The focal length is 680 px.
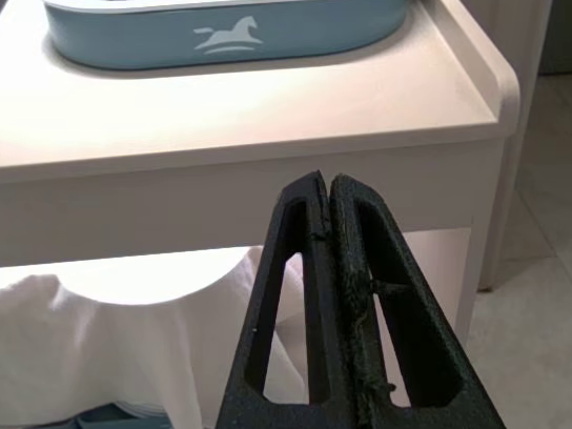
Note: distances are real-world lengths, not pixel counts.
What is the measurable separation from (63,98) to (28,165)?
0.09 m

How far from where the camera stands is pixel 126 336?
0.75m

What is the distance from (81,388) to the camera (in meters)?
0.80

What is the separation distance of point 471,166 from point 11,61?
0.41m

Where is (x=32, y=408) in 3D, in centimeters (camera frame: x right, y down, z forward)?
(-30.5, 23.3, 81.1)

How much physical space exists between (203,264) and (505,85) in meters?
0.39

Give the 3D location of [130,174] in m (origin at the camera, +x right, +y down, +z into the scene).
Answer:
(-0.115, -0.029, 0.506)

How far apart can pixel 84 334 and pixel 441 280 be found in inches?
15.21

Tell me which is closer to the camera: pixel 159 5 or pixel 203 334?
pixel 159 5

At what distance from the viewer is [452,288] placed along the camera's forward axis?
2.139 feet

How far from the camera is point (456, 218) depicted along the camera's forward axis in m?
0.57

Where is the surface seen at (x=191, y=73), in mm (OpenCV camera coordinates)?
(-82, -121, 595)

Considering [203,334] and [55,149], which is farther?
[203,334]

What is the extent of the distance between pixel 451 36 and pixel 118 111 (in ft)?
0.95

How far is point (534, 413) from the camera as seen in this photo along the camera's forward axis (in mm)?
1335

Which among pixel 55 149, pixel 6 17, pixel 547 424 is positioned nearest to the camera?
pixel 55 149

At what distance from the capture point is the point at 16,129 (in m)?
0.53

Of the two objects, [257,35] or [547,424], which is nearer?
[257,35]

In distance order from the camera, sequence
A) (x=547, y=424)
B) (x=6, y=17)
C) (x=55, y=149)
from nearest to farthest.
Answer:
(x=55, y=149), (x=6, y=17), (x=547, y=424)

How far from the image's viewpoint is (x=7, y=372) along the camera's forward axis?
780 millimetres

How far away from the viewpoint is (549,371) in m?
1.41

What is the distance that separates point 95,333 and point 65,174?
0.30 metres

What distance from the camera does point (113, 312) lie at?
2.408ft
